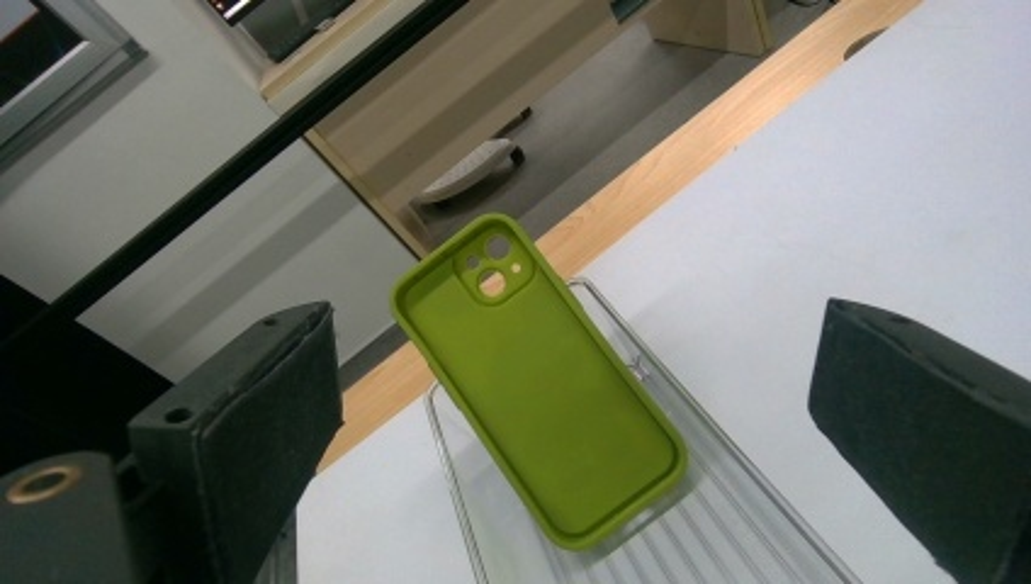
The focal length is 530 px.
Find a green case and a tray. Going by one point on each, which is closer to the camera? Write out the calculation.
Green case: pixel (577, 434), depth ≈ 25.0 cm
Tray: pixel (725, 534), depth ≈ 22.0 cm
Comparison: 22.0 < 25.0
Closer to the camera: tray
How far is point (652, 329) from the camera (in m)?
0.31
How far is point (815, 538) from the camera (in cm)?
20.2
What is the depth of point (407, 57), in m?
1.25
